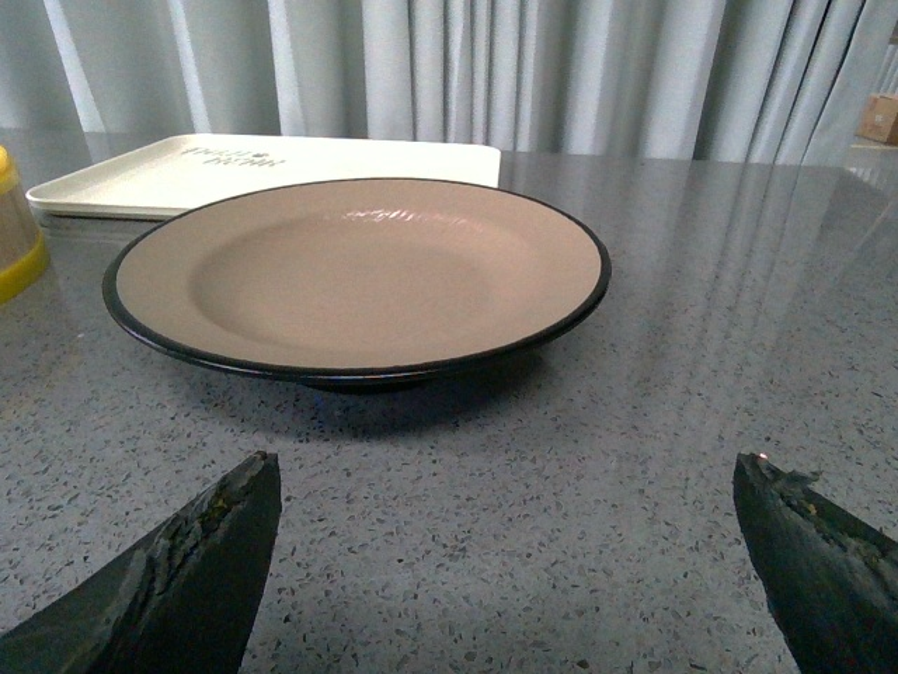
How far does the hand need to go straight ahead to be even with the plate seen at (372, 281)? Reply in plain English. Answer: About 197 mm along the axis.
How much lateral travel brings the tool tip in line with the plate seen at (372, 281)? Reply in plain English. Answer: My estimate is 50 mm left.
